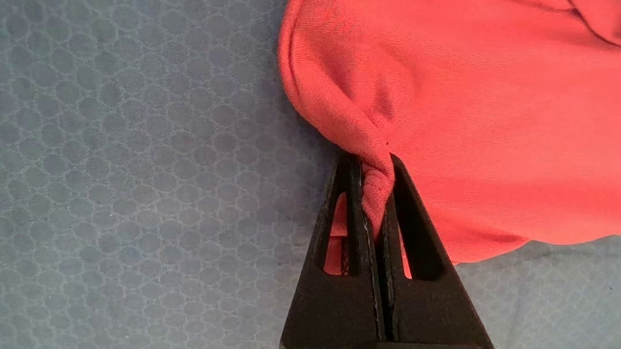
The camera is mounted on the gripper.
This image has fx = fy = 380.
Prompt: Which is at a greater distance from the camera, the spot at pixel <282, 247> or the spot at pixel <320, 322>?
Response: The spot at pixel <282, 247>.

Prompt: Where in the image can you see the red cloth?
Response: <512, 134>

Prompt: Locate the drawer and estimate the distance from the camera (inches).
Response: No drawer visible.

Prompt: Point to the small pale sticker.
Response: Not found.

